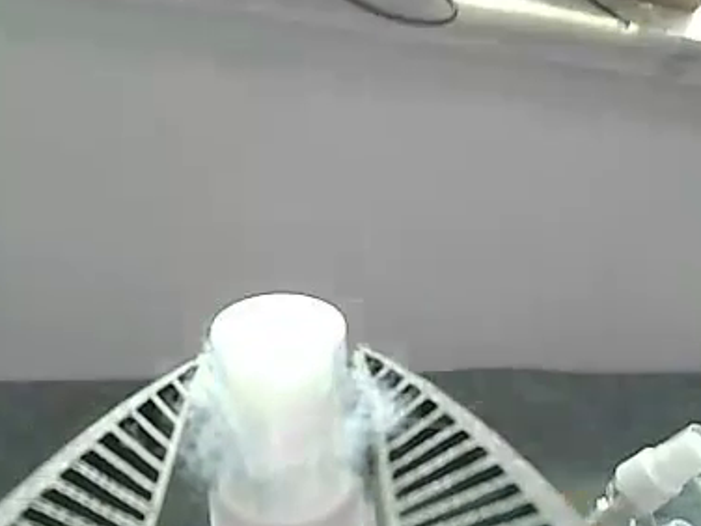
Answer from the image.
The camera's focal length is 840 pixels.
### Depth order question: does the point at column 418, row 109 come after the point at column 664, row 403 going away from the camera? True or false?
false

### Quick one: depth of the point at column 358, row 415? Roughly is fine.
approx. 11 centimetres

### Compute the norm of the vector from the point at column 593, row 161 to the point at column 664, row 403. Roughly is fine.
approx. 24 centimetres

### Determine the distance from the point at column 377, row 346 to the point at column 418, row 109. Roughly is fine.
approx. 17 centimetres

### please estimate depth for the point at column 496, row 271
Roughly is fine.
approx. 58 centimetres

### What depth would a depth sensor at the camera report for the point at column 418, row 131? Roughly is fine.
approx. 50 centimetres

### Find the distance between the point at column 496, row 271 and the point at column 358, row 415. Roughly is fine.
approx. 48 centimetres

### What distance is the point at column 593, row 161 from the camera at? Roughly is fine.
approx. 56 centimetres

